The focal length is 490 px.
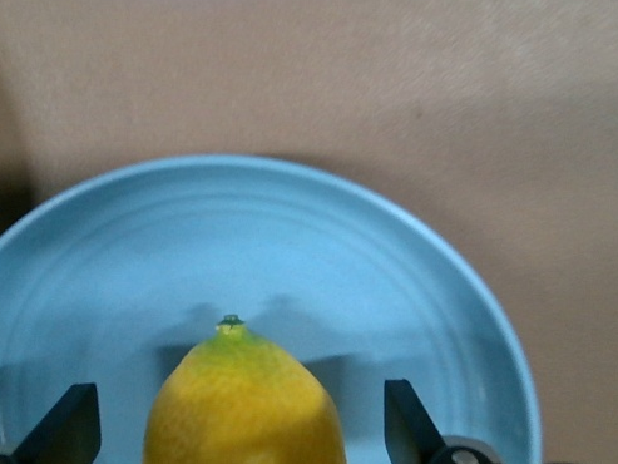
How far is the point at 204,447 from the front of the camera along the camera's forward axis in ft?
0.396

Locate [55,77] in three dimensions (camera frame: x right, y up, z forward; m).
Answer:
(-0.085, 0.052, 0.154)

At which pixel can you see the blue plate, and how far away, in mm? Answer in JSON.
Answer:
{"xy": [122, 272], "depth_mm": 159}

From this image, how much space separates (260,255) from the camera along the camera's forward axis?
159 millimetres

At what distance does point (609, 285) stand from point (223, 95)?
148 millimetres

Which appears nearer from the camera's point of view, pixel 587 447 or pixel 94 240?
pixel 94 240

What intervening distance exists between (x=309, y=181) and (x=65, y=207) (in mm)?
73

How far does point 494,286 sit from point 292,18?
0.114m

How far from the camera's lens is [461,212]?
16.8cm

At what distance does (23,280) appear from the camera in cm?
15.0

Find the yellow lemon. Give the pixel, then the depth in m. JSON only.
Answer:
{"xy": [245, 429], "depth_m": 0.122}

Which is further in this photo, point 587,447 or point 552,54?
point 587,447

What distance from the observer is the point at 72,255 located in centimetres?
15.2

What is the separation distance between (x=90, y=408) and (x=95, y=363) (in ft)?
0.095

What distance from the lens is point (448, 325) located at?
160 mm

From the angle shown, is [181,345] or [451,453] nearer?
[451,453]

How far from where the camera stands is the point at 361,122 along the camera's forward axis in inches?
6.33

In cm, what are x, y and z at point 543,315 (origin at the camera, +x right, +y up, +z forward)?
(8.2, -2.9, 17.7)

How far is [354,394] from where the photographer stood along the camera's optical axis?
0.564ft
